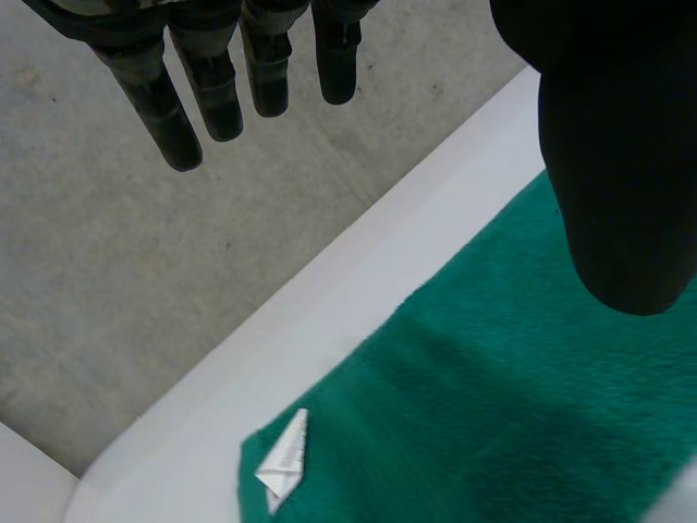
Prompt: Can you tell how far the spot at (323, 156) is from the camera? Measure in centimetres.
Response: Around 65 cm

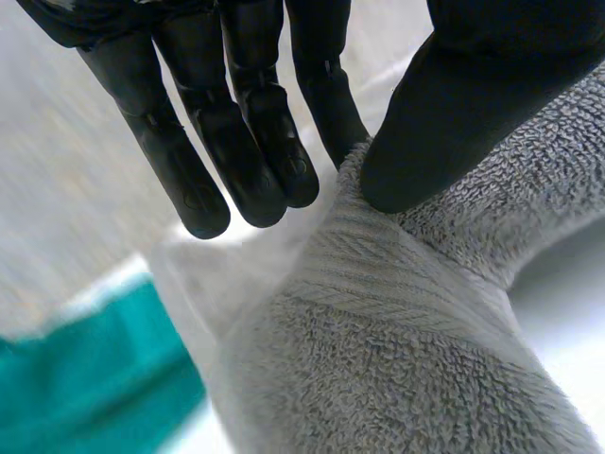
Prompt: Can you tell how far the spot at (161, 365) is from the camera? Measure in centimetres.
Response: Around 27 cm

